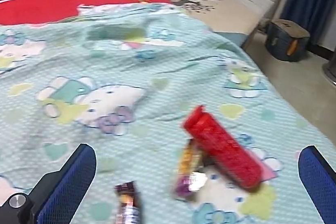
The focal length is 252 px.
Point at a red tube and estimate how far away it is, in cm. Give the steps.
Pixel: (222, 150)
Endpoints: (214, 159), (234, 139)
Size in the image = sqrt((234 - 214)**2 + (159 - 139)**2) = 28 px
Actual size ~ 2.5 cm
Depth = focal length * actual size / size in the image = 252 * 2.5 / 28 = 22.5 cm
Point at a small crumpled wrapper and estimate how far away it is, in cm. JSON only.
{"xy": [189, 170], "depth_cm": 22.4}
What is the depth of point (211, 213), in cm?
20.6
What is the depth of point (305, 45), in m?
1.830
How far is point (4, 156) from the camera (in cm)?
18.0
